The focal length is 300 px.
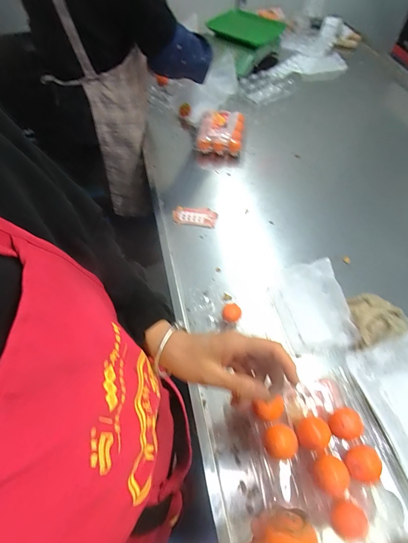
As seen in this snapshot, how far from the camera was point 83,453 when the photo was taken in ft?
0.667

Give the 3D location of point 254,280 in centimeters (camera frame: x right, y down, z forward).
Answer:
(13.4, 2.4, 79.7)

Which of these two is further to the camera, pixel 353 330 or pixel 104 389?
pixel 353 330

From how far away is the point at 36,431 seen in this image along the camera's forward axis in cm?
17.4

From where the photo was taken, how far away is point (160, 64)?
2.453 feet

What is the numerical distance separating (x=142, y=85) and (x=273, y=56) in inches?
24.93

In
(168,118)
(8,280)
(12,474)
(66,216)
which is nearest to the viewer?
(12,474)

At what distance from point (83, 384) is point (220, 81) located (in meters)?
1.232

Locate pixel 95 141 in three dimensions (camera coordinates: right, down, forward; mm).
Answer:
(-326, -391, 894)

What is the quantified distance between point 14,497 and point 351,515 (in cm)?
37.0

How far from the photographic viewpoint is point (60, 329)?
0.650 ft

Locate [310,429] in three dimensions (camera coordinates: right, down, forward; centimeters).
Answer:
(14.0, 20.8, 39.1)

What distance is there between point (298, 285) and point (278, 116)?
0.752 meters

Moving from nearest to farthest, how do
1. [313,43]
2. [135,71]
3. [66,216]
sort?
1. [66,216]
2. [135,71]
3. [313,43]

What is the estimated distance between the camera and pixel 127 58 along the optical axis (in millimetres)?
753

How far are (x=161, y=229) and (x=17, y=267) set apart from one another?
1.841ft

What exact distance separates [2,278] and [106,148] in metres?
0.827

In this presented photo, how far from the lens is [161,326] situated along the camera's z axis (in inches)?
14.19

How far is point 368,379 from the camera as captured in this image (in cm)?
43.8

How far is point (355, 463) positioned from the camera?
366mm

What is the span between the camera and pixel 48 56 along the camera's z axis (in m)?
0.769

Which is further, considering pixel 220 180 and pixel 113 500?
pixel 220 180

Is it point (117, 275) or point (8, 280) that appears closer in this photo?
point (8, 280)
